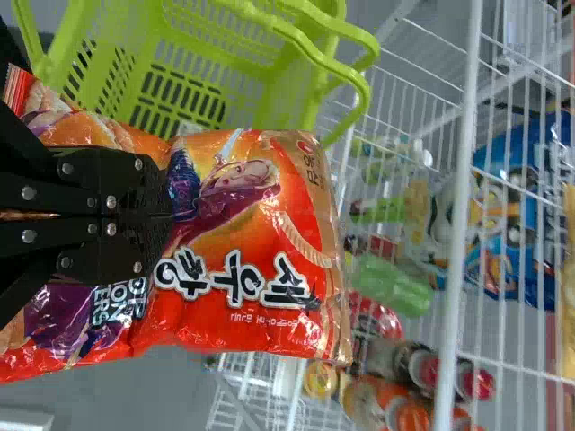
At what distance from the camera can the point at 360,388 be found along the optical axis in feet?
1.58

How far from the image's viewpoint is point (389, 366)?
0.47 meters

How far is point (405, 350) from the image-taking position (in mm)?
465

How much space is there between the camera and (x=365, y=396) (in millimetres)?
463

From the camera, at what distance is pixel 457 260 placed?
0.967 feet

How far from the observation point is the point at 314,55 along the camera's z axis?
248mm
